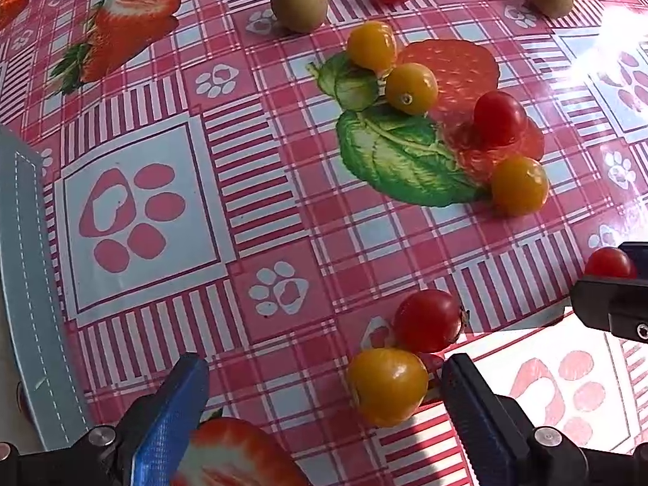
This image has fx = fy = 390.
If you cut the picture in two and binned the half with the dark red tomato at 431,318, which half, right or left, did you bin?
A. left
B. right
B. right
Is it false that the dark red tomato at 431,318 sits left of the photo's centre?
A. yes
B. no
A. yes
